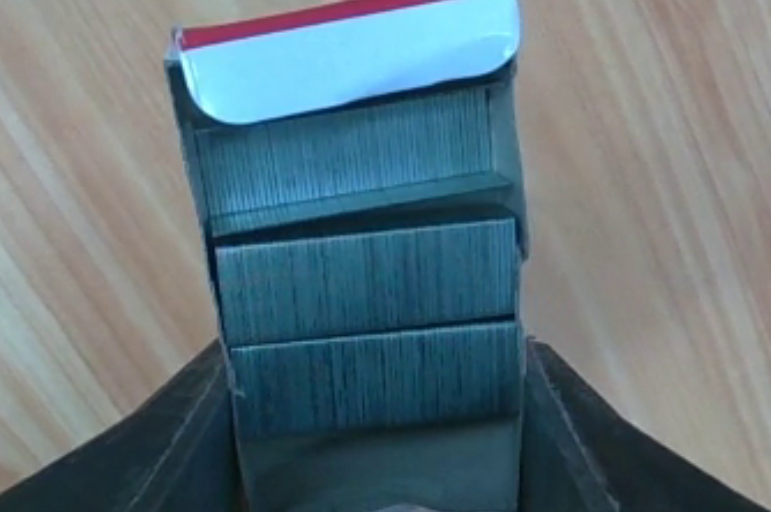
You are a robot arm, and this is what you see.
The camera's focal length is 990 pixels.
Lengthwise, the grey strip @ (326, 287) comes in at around 3.5 centimetres.
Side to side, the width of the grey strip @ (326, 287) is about 1.2 centimetres.
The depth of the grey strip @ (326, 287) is 11.5 centimetres.
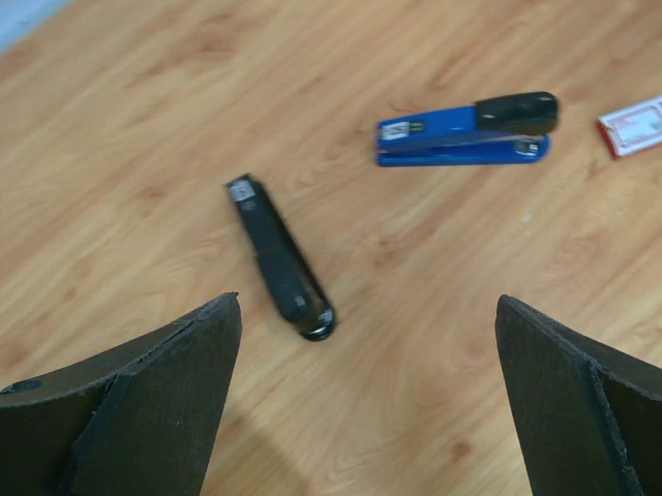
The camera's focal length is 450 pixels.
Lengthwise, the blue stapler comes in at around 14.0 centimetres.
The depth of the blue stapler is 34.8 centimetres.
